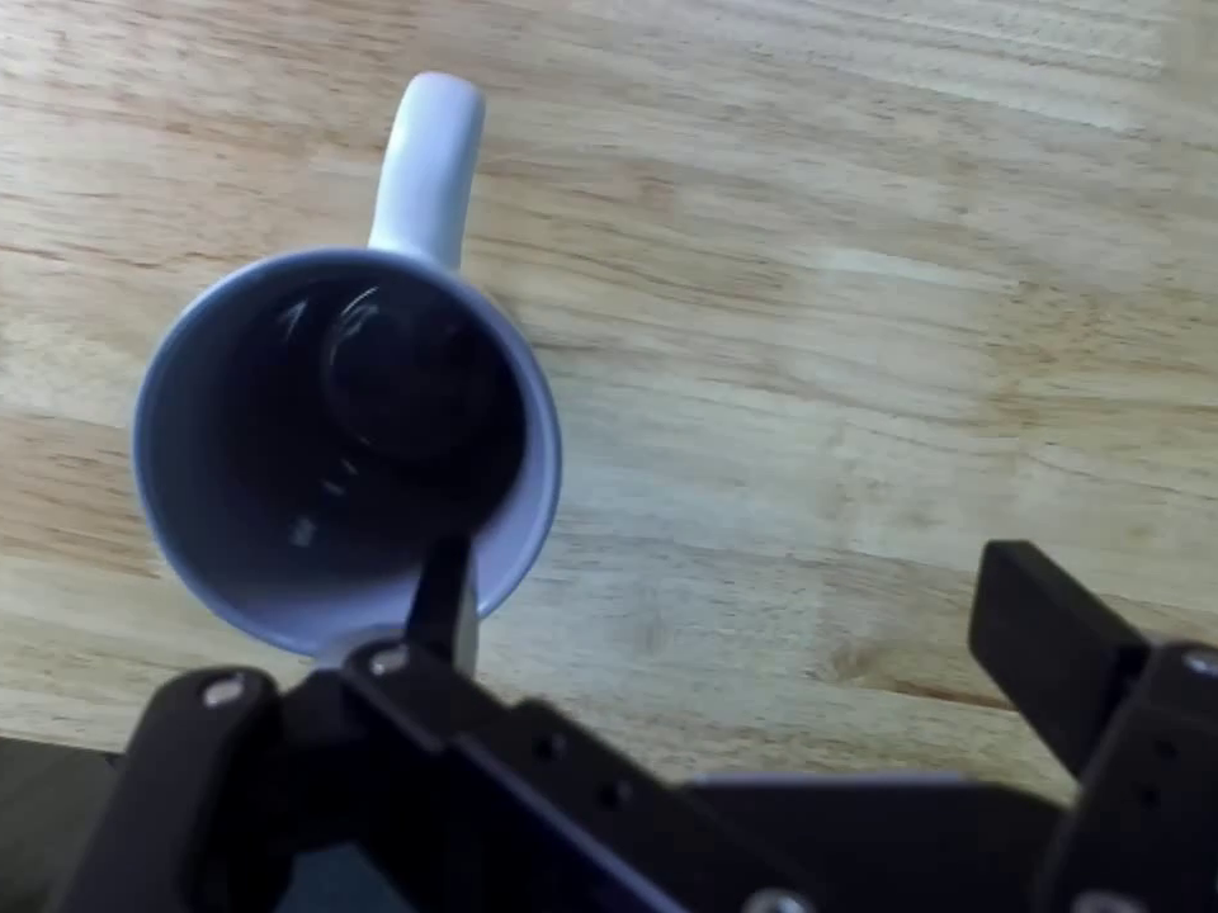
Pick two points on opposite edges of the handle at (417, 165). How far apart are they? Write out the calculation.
True size ≈ 1.9 cm
Endpoints: (384, 160), (473, 175)
Size in pixels = √((473 − 384)² + (175 − 160)²) = 90 px
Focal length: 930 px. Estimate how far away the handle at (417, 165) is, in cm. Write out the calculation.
Depth = focal length × true size ÷ size in pixels = 930 × 1.9 ÷ 90 = 19.6 cm
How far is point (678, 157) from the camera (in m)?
0.29
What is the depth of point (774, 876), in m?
0.07
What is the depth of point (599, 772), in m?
0.09
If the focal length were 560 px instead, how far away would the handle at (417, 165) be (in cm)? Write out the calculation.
Depth = focal length × true size ÷ size in pixels = 560 × 1.9 ÷ 90 = 11.8 cm
